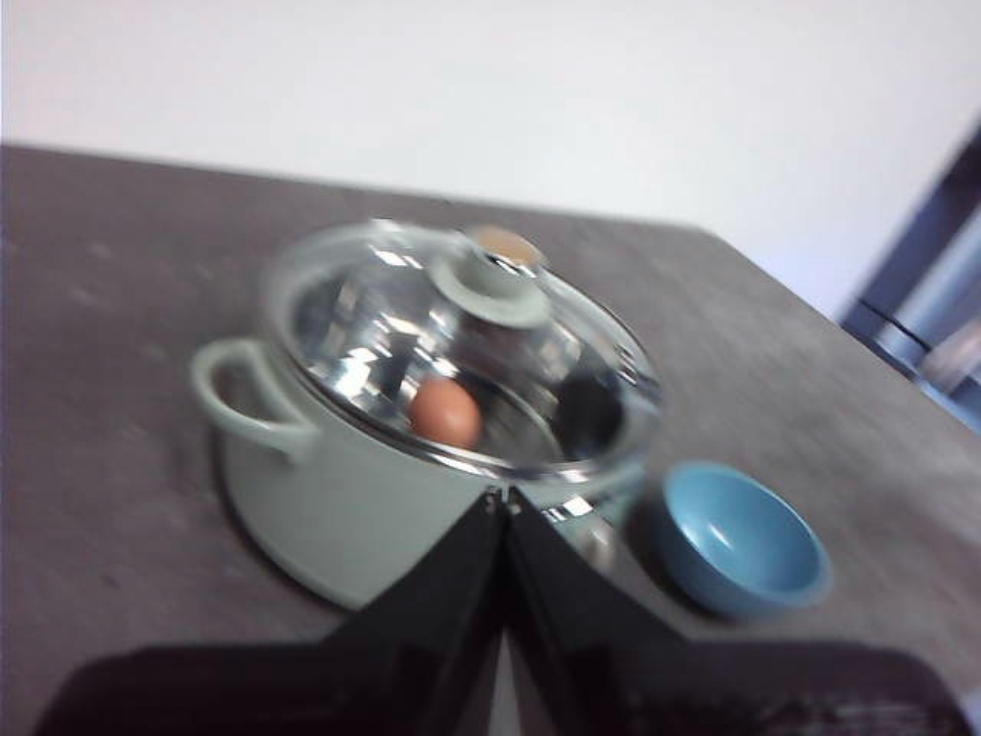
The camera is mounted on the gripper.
From the wrist camera's view, if the gripper slides left, is it moving toward or away from the steamer? Toward
If this photo were flipped vertically, which side would the steamer be on, left or right? Left
